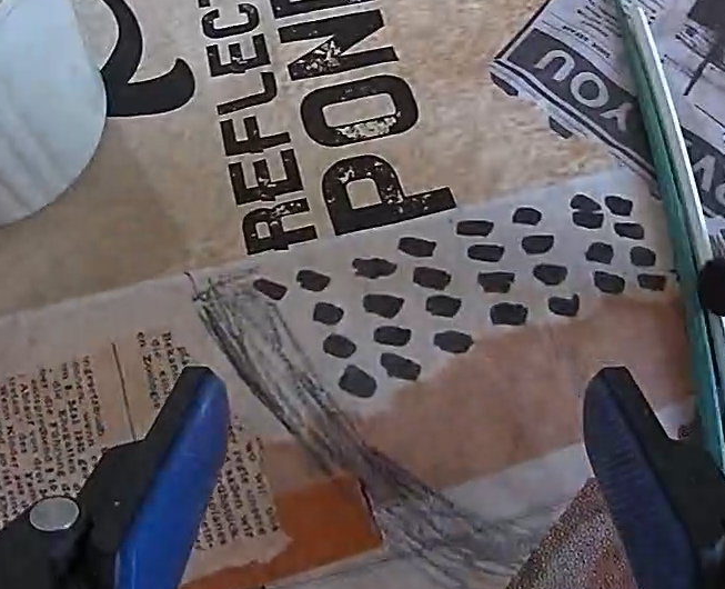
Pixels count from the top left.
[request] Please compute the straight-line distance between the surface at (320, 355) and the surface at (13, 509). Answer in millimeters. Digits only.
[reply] 110
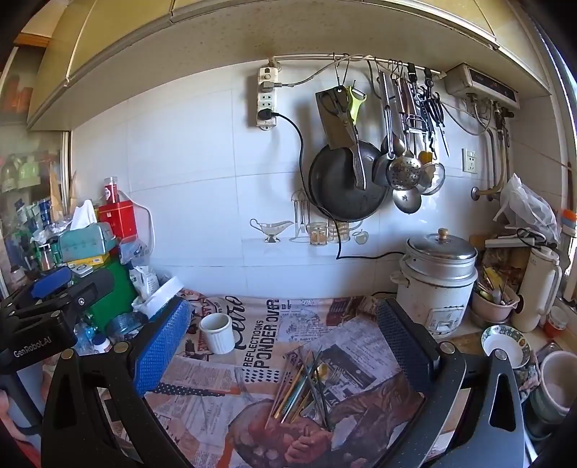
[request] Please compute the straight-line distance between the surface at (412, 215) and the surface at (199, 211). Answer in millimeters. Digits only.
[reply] 700
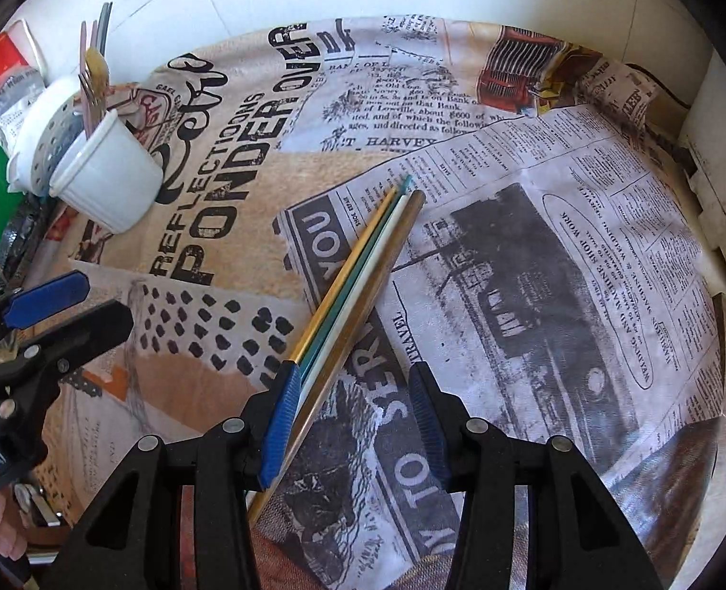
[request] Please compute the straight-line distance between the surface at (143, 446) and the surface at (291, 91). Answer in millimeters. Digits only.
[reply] 297
